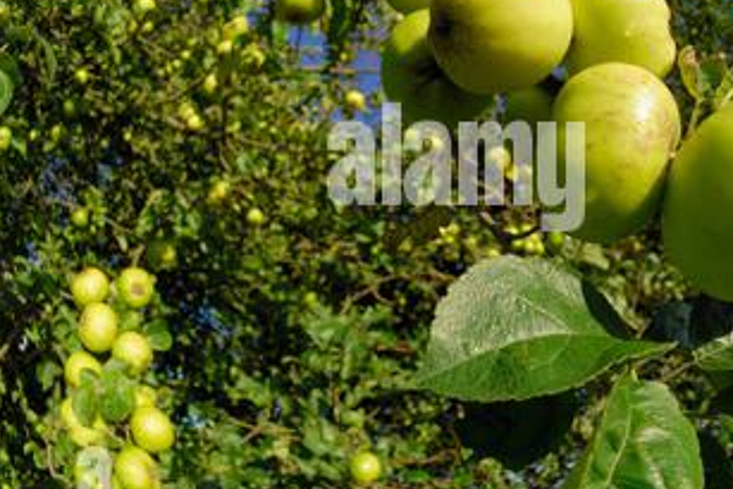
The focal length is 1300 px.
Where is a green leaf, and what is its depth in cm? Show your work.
Location: (524, 335)
Opposite edges: (428, 344), (669, 344)
Apparent span = 669 - 428 = 241 px
Physical span ≈ 7.0 cm
Distance = focal length × physical span / apparent span = 1300 × 7.0 / 241 = 37.8 cm
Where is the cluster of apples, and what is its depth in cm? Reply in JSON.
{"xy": [593, 82], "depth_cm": 41.6}
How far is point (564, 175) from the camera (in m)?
0.415
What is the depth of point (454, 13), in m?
0.438
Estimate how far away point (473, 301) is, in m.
0.383
